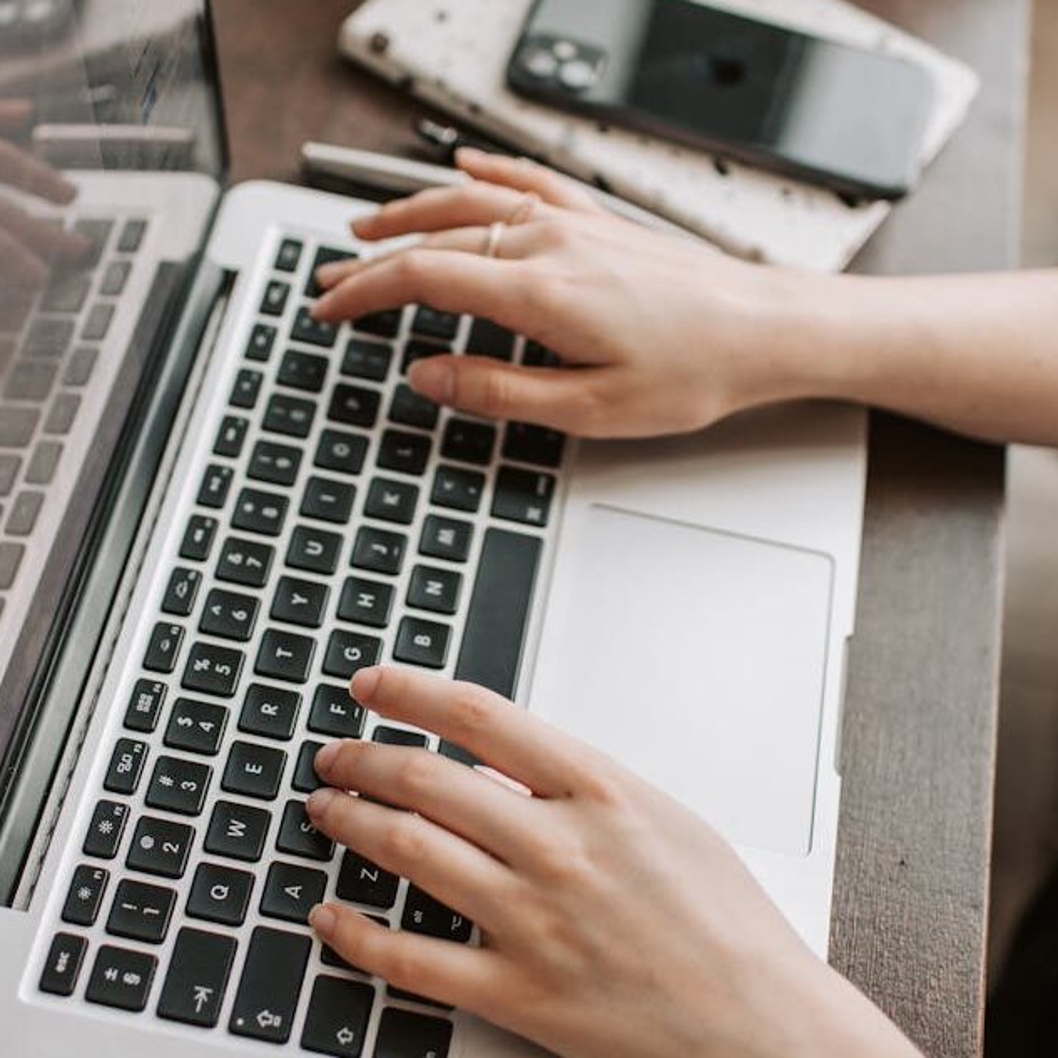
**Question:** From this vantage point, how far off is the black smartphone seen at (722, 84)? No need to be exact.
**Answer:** 79 centimetres

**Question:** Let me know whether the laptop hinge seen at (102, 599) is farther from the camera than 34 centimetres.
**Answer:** yes

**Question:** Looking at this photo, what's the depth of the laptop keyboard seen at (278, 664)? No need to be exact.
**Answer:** 65 centimetres

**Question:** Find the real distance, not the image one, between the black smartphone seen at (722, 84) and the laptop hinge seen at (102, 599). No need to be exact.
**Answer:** 29 centimetres

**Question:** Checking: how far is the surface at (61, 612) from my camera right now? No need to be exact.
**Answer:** 64 centimetres

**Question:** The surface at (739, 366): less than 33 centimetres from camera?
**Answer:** no

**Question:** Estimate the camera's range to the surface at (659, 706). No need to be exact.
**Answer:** 66 centimetres

